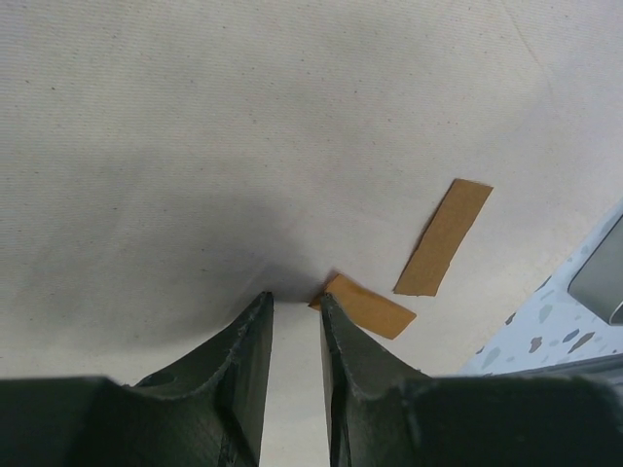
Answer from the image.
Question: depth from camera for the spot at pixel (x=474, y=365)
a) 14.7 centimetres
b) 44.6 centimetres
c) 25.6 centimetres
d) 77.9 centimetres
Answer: c

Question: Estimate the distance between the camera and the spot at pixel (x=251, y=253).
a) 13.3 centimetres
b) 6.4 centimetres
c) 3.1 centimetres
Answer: a

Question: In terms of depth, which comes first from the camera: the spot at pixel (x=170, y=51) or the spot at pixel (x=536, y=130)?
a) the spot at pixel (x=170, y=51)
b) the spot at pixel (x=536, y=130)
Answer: a

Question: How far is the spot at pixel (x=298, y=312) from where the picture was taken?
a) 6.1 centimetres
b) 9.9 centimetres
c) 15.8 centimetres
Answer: c

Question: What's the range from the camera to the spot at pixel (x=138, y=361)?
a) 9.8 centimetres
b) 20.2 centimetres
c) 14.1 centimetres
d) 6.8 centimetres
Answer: c

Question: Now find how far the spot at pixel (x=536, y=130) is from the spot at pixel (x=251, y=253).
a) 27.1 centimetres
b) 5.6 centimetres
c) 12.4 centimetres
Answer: c

